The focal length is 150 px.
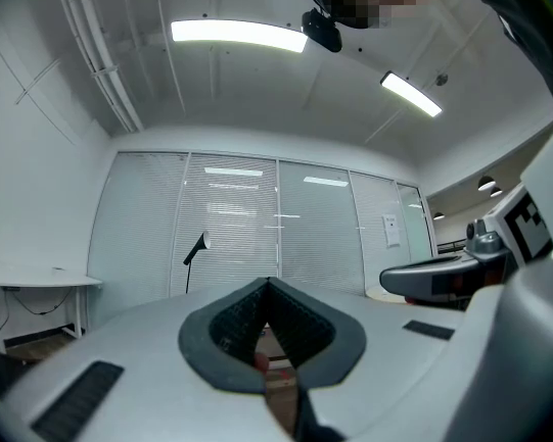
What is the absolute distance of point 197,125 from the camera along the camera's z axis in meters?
1.641

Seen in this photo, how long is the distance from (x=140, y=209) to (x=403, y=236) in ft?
11.550

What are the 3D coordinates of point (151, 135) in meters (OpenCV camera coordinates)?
(-1.609, -1.085, 1.448)

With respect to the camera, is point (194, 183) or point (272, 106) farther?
point (272, 106)

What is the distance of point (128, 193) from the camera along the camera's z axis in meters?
1.264

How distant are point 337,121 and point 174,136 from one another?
102.21 inches

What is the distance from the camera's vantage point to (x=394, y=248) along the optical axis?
6.474 feet

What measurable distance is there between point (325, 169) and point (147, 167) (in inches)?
87.98

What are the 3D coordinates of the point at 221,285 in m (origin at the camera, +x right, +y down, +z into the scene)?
(-0.501, 0.606, 1.338)

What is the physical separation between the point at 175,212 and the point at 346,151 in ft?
8.083

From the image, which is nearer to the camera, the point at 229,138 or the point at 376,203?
the point at 229,138

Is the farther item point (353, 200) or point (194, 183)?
point (353, 200)

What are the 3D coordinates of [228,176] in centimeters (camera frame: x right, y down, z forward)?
(-53.4, -49.8, 161.3)

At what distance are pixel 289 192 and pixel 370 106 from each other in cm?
226.6

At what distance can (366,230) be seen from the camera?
190.1 cm

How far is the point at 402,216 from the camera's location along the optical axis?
2.168 meters

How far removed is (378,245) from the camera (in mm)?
1904

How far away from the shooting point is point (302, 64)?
4.941ft

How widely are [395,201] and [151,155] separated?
3565 millimetres

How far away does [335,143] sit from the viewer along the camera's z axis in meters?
2.139

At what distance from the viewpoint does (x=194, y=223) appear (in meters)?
1.417
